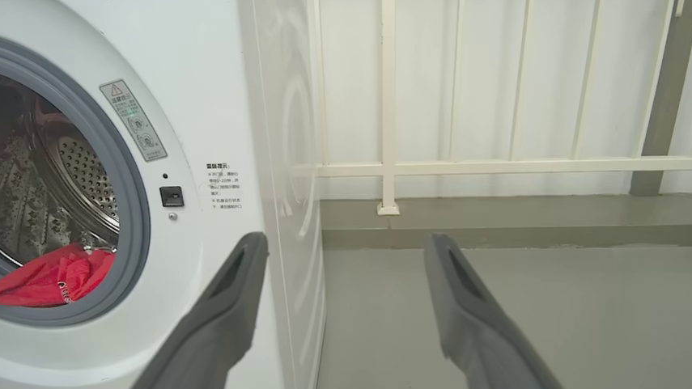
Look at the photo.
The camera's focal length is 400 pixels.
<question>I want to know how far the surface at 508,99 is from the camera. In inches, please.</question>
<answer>Roughly 53.7in from the viewpoint.</answer>
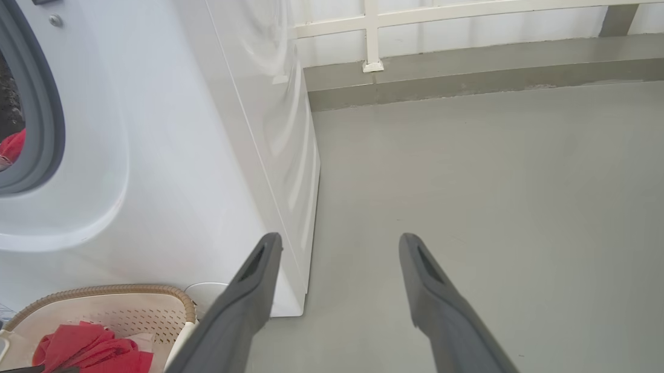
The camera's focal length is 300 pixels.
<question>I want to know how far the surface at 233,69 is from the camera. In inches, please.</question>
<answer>Roughly 11.0in from the viewpoint.</answer>
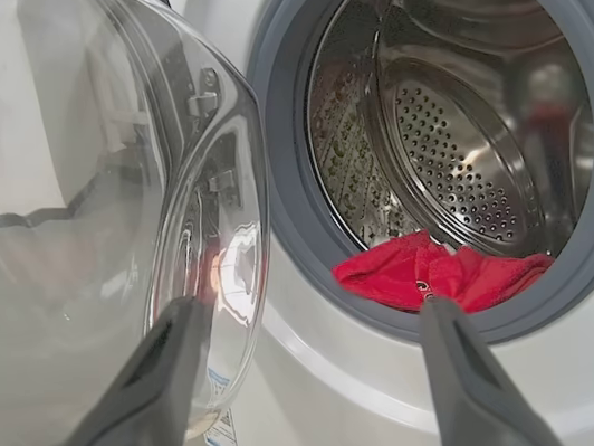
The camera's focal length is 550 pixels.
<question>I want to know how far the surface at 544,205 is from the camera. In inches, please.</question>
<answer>Roughly 29.1in from the viewpoint.</answer>
